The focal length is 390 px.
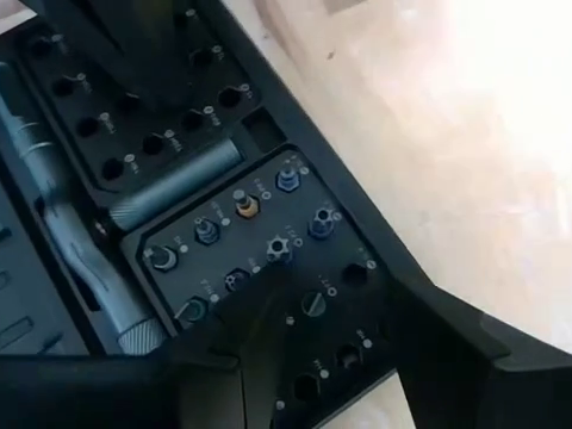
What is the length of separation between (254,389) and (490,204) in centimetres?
11.2

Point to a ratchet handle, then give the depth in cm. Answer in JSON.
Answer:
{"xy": [72, 227], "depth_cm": 11.9}

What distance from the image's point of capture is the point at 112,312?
0.11 m

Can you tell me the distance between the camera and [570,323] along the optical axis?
13.0 cm

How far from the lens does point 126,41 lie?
0.11 m

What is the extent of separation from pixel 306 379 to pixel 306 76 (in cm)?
11.0

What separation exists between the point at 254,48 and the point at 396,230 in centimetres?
8.2

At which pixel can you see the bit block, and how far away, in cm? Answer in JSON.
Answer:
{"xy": [297, 255], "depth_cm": 12.1}

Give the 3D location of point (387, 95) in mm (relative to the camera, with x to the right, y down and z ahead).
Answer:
(39, -46, 149)

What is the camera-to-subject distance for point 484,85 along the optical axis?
0.487 ft

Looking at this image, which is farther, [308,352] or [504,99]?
[504,99]

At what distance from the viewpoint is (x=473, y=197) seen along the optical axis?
0.14 m

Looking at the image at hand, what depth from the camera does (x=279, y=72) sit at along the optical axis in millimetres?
153

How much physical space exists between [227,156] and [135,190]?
31 mm

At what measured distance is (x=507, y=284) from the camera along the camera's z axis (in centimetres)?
13.3

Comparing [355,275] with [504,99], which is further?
[504,99]

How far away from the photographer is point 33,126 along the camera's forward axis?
129 mm

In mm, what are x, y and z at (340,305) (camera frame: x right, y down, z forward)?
(17, 28, 117)

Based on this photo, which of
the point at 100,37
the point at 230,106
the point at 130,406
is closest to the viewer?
the point at 130,406
